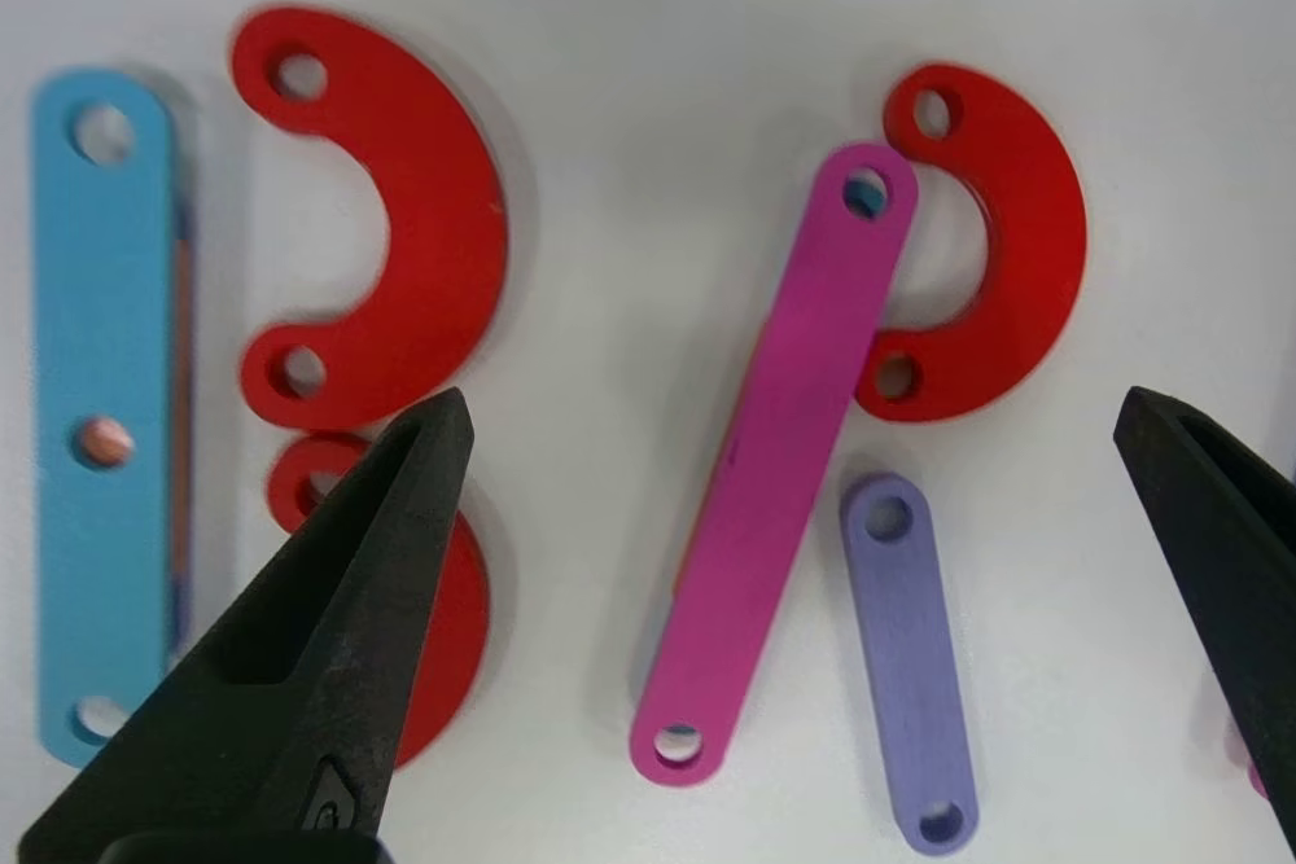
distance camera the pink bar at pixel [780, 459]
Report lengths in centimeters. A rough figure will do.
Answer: 16 centimeters
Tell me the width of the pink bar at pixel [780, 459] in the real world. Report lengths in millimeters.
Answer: 20 millimeters
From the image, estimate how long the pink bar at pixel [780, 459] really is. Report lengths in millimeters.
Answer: 132 millimeters
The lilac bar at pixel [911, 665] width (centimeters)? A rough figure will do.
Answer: 2 centimeters
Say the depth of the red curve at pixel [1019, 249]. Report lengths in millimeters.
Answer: 164 millimeters
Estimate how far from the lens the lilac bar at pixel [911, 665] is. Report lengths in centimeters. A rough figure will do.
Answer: 18 centimeters
